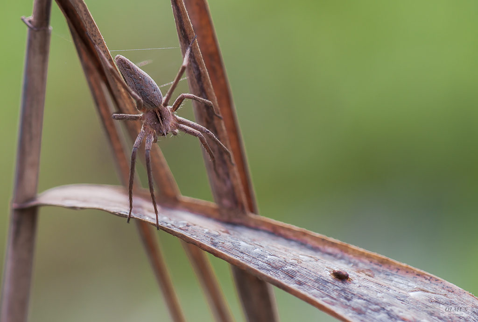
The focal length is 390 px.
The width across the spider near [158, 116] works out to 1.4 centimetres.
